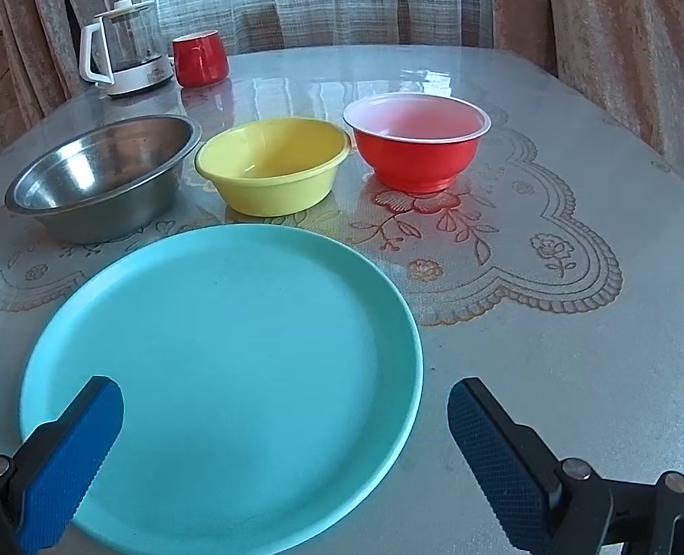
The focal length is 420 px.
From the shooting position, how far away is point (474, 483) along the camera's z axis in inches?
5.90

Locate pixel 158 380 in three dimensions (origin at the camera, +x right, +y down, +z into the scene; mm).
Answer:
(-91, 53, 189)

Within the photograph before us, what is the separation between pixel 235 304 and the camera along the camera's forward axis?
0.23 meters

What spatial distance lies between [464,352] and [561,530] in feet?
0.49

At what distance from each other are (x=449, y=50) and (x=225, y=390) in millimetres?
788

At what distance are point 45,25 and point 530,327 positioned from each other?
49.96 inches

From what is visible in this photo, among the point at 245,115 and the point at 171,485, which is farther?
the point at 245,115

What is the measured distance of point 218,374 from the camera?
0.634 feet

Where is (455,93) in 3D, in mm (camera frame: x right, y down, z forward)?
(160, -245, 509)

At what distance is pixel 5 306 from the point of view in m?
0.23

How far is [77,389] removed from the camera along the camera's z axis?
0.18m

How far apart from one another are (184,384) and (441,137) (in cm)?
28.2

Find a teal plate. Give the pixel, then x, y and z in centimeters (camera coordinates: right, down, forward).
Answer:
(240, 382), at (-4.8, 5.1, 19.0)

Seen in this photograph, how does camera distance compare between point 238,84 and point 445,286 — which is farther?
point 238,84

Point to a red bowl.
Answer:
(418, 139)

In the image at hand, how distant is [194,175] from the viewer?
35.7cm

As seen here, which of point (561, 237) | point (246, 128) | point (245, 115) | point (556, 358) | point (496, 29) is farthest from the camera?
point (496, 29)

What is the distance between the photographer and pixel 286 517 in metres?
0.14

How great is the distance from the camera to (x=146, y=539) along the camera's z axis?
124 millimetres

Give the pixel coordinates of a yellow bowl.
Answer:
[273,166]
